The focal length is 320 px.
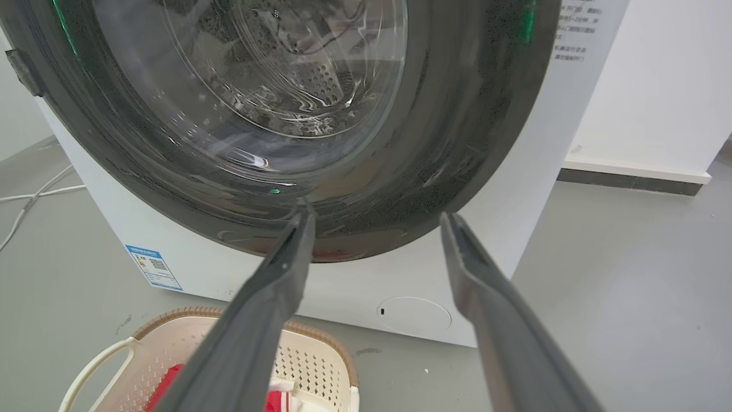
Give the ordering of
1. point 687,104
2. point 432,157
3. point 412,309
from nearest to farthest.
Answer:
point 432,157
point 412,309
point 687,104

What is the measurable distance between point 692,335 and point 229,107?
0.857 metres

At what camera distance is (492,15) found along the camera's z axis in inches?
8.20

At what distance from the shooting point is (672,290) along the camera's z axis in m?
0.629

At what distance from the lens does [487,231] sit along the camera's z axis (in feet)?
1.224

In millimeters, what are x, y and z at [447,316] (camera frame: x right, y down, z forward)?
(125, 169, 493)

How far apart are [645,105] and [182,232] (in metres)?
1.026

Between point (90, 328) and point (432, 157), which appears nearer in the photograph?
point (432, 157)

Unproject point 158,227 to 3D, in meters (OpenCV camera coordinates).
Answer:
(-0.323, 0.034, 0.502)

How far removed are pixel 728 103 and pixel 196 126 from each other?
1.105m

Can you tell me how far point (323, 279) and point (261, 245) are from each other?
0.129m

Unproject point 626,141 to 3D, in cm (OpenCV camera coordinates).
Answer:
(67.3, -16.7, 80.7)

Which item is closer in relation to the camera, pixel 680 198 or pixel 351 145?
pixel 351 145

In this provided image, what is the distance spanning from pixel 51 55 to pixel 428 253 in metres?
0.466

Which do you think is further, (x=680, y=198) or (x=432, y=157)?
(x=680, y=198)

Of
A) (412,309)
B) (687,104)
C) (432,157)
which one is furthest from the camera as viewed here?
(687,104)

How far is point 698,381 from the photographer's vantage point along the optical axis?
1.608 feet

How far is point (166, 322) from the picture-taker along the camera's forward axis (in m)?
0.447

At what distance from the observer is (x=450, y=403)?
49.1 centimetres

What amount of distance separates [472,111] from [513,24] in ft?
0.208

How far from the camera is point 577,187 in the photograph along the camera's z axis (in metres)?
0.907

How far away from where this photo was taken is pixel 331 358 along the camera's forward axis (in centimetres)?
43.1

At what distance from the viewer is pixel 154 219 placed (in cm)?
49.1
